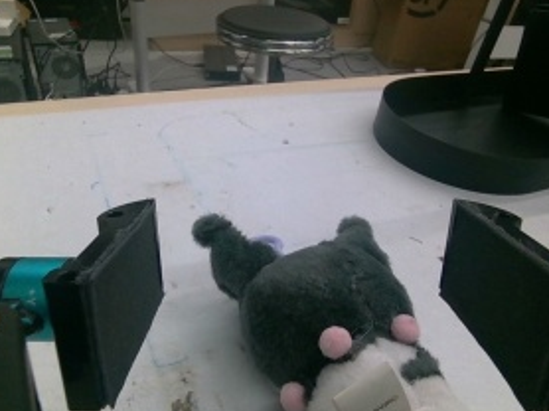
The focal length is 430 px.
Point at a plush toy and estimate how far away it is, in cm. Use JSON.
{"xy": [330, 327], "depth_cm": 14.2}
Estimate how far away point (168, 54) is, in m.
2.259
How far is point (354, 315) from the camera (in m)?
0.146
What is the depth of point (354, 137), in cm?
36.3
